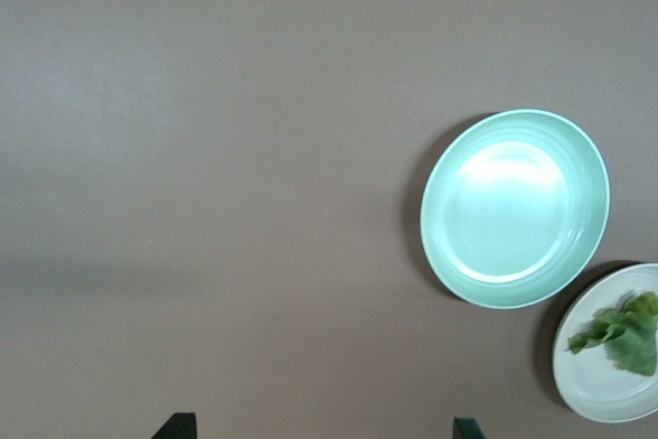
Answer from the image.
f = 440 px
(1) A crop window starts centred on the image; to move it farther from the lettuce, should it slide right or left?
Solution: left
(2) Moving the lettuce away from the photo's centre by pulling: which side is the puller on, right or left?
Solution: right
